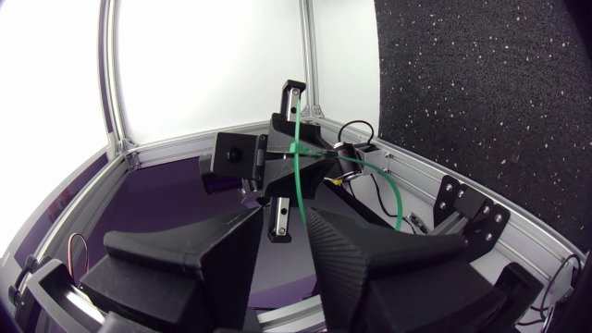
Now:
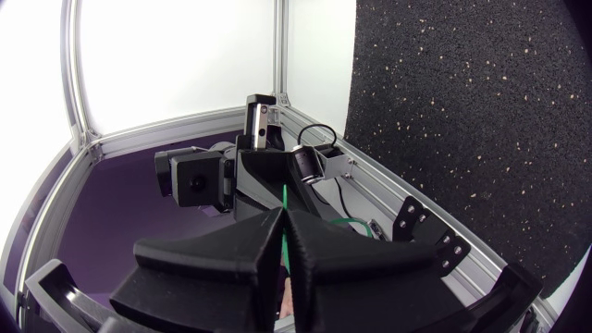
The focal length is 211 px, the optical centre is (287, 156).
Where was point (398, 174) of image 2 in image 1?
[432, 159]
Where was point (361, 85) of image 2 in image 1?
[389, 83]
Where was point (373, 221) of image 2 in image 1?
[412, 214]
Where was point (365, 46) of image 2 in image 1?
[388, 47]
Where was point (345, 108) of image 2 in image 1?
[377, 107]
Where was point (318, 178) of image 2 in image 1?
[358, 174]
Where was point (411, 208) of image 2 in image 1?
[448, 187]
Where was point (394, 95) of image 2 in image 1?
[419, 86]
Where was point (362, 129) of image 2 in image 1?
[394, 124]
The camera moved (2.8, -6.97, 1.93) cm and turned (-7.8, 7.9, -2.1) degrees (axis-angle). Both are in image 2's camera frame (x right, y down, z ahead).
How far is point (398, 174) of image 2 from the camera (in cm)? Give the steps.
Same point in image 1: (432, 159)
Lens distortion: too large to triangulate
Estimated depth: about 37.0 cm
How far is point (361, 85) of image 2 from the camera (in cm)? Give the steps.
Same point in image 1: (389, 83)
Lens distortion: too large to triangulate
Estimated depth: about 41.0 cm
